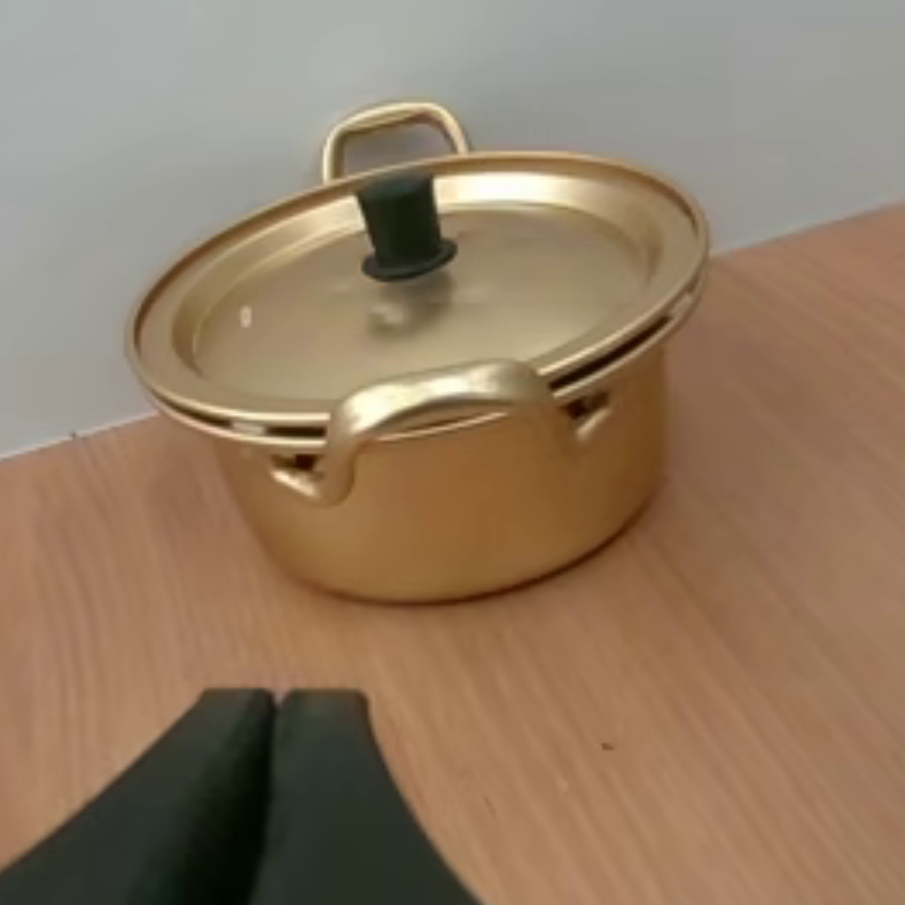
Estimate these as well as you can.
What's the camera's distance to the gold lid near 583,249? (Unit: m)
Around 0.39 m.
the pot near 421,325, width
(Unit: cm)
Around 16 cm across.
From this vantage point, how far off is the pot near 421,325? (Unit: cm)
It's 36 cm away.
